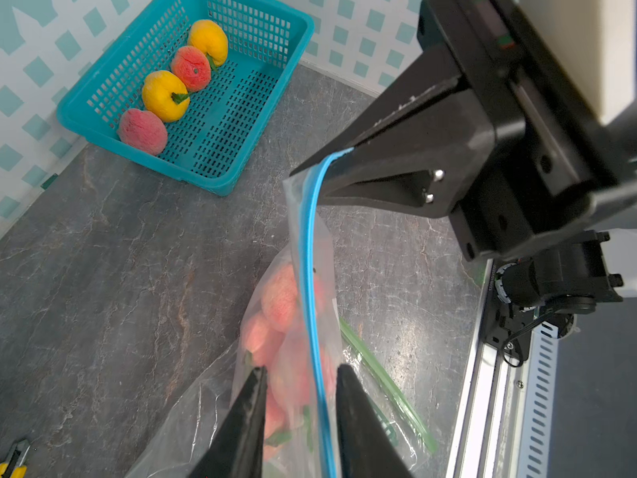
Query: Checking: how far is the surface at (442,343) from my camera right now?
Result: 42.1 cm
Query: I'm trying to figure out how much farther back the surface at (552,380) is than the surface at (507,255). Any idea?
Result: 30.0 cm
Query: Which has the larger depth value, the surface at (499,45) or the surface at (168,248)?
Result: The surface at (168,248)
Query: The surface at (525,461) — depth?
Result: 38.7 cm
